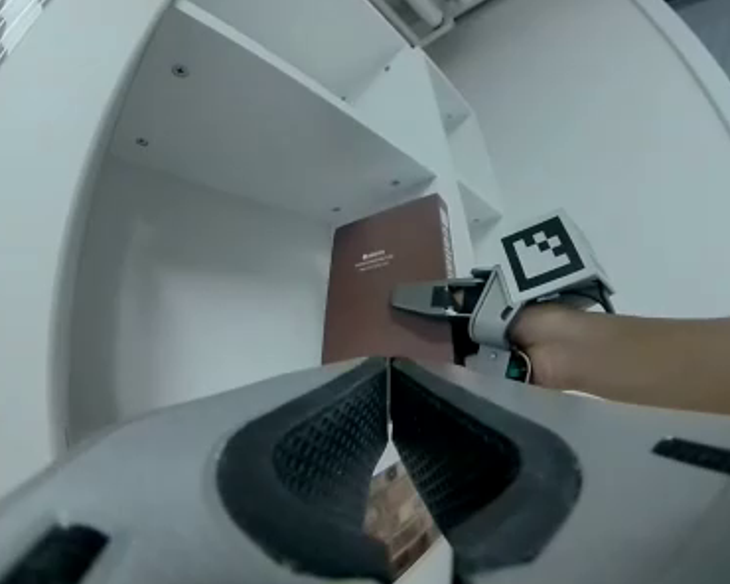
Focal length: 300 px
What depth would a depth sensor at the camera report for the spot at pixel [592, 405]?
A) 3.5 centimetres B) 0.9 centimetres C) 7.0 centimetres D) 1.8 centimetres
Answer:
C
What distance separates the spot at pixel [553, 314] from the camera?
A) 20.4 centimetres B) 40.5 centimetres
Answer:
A
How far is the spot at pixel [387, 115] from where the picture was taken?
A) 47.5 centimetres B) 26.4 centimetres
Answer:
A
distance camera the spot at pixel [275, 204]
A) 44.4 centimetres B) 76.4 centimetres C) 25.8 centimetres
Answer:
A
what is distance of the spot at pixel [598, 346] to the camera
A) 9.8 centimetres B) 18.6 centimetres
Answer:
B
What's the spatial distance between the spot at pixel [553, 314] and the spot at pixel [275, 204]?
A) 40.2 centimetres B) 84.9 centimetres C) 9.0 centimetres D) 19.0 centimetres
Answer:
A
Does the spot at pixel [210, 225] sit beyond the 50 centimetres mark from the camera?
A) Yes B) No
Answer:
B
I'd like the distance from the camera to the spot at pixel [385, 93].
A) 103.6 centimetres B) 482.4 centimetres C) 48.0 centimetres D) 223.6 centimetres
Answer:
C
